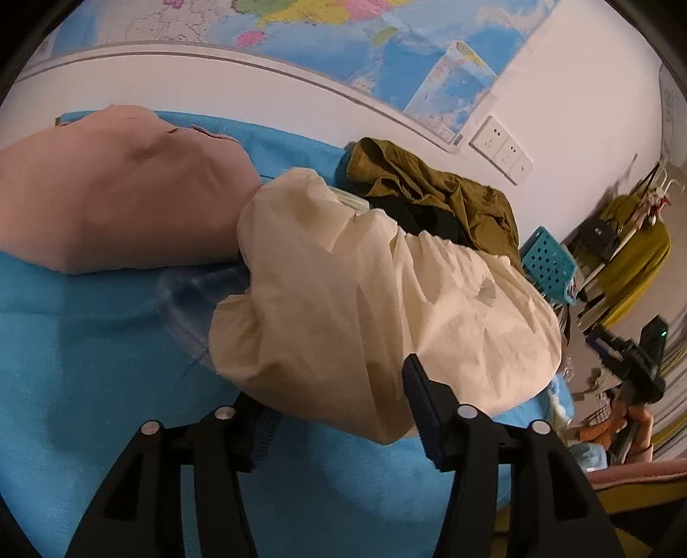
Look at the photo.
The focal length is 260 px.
**Question:** Along the viewing direction, how far away is the point at (400, 149)?
(A) 18.4cm
(B) 9.0cm
(C) 37.3cm
(D) 75.7cm
**Answer:** (C) 37.3cm

**Question:** Taking the point at (254, 484) as the reference, how far behind it is the point at (288, 131) in depth?
(A) 36.1cm
(B) 15.9cm
(C) 24.0cm
**Answer:** (C) 24.0cm

**Question:** Is the separation between the point at (356, 471) and the camera under 26cm?
(A) No
(B) Yes
**Answer:** (B) Yes

**Question:** What distance is the point at (156, 203) from the camera at?
(A) 14.3cm
(B) 27.8cm
**Answer:** (A) 14.3cm

**Question:** Estimate, in the real 3D scene, the distance from the point at (356, 471) to the point at (156, 203).
(A) 22.3cm
(B) 13.2cm
**Answer:** (A) 22.3cm

**Question:** So how far away from us is the point at (510, 124) in this picture?
(A) 39.2cm
(B) 61.1cm
**Answer:** (A) 39.2cm

**Question:** What's the distance to the point at (514, 415) from the camera position?
(A) 55.4cm
(B) 24.8cm
(C) 37.0cm
**Answer:** (B) 24.8cm

